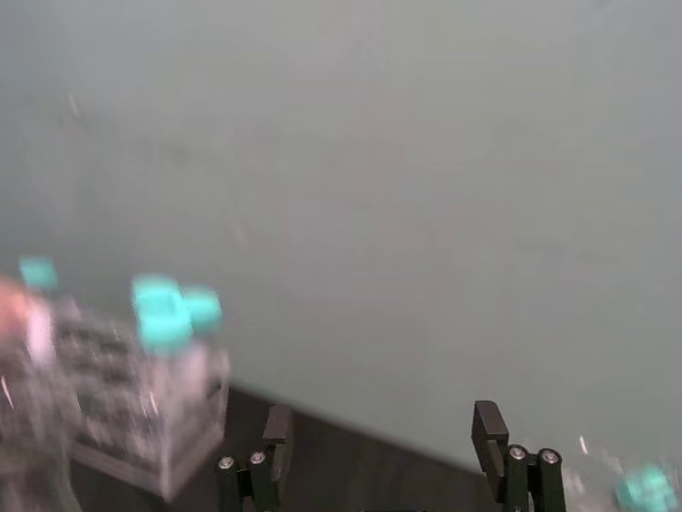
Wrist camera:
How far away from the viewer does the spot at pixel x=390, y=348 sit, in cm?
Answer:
Roughly 71.9 cm.
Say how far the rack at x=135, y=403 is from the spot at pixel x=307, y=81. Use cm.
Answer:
Roughly 48.6 cm.
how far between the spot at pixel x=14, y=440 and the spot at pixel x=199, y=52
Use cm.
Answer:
Roughly 55.4 cm.
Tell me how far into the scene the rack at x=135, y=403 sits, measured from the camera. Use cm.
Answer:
Roughly 32.4 cm.
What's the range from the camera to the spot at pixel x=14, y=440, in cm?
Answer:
Roughly 34.7 cm.
